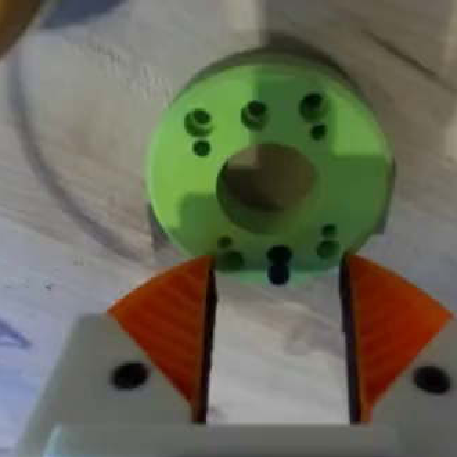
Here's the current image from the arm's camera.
<question>Do you know how wide the green disc at pixel <269, 154> is, in cm? Number only.</question>
<answer>8.6</answer>
